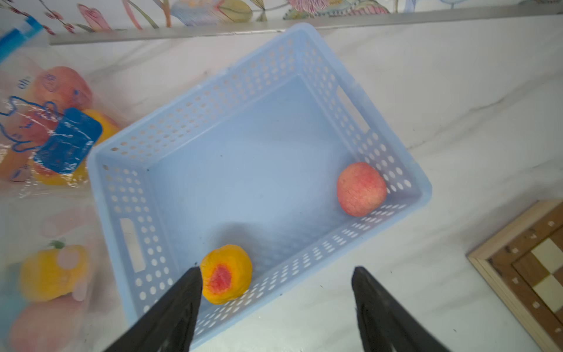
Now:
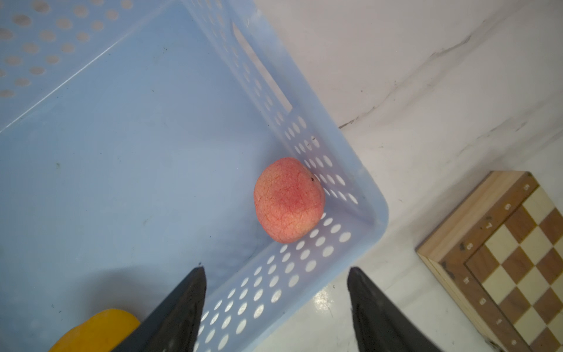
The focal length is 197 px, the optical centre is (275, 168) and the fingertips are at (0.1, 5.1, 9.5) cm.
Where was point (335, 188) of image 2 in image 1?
[394, 181]
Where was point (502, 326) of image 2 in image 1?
out of view
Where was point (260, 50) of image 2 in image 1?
[355, 99]
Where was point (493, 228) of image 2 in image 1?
[538, 239]
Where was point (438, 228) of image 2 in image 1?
[487, 239]
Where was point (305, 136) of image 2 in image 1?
[376, 146]
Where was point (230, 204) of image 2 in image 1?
[316, 192]
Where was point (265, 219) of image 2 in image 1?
[347, 193]
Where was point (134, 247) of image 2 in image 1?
[251, 210]
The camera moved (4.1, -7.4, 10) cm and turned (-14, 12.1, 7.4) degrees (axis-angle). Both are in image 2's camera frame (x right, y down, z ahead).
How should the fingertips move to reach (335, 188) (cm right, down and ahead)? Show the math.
In image 1: (394, 181)
Lens distortion: small
Without the rotation = (394, 181) rotated by (14, -12.1, -7.4) degrees = (342, 122)
Shift in y = 122 - 188 = -66 px
Pixels from centre = 122 - 168 = -46 px
Depth = (focal length * move down - pixels from centre * move ahead) / shift = (197 * (-7.4) - (-46) * 10) / (-66) = (-1457.8 - (-460)) / (-66) = -997.8 / (-66) = 15.1 cm
Right of the camera = (x - centre x) * depth / focal length = (335 - 275) * 15.1 / 197 = 4.6 cm
Down from the camera = (y - centre y) * depth / focal length = (188 - 168) * 15.1 / 197 = 1.5 cm
From the fingertips = (right, down, depth) - fingertips = (4.6, 1.5, 15.1) - (0.1, 5.1, 9.5) = (4.5, -3.6, 5.6) cm
Is that point where the fingertips would close? no
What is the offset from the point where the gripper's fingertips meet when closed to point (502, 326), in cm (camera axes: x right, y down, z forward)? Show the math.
In image 1: out of view, so can't triangulate
Estimated depth: about 18.6 cm
Right of the camera: about 21.5 cm
Down from the camera: about 13.8 cm
From the fingertips = (right, down, depth) - fingertips = (21.5, 13.8, 18.6) - (0.1, 5.1, 9.5) = (21.4, 8.7, 9.1) cm
Is that point where the fingertips would close? no
